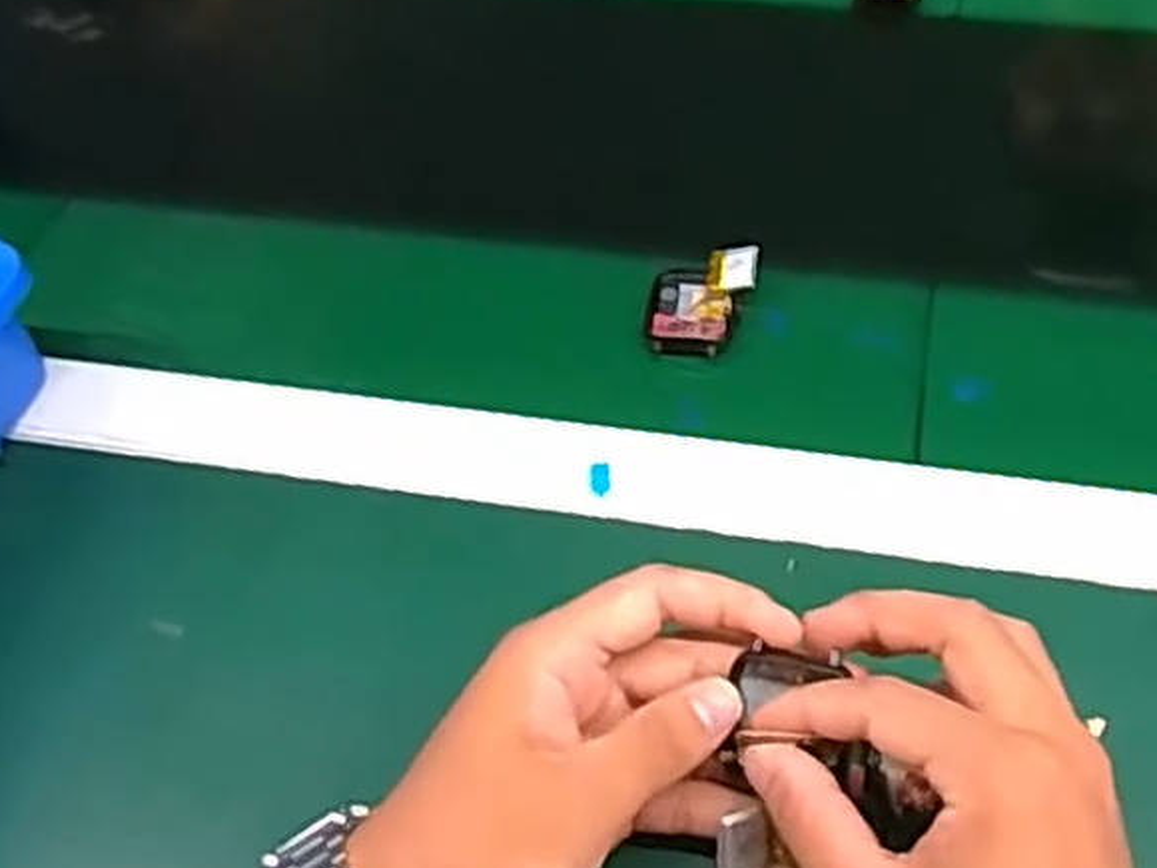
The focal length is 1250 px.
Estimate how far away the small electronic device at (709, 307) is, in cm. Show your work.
Edge pixels: (651, 290), (755, 290)
Actual size ≈ 4.4 cm
Size in the image = 755 − 651 = 104 px
Depth = focal length × actual size ÷ size in the image = 1250 × 4.4 ÷ 104 = 52.9 cm
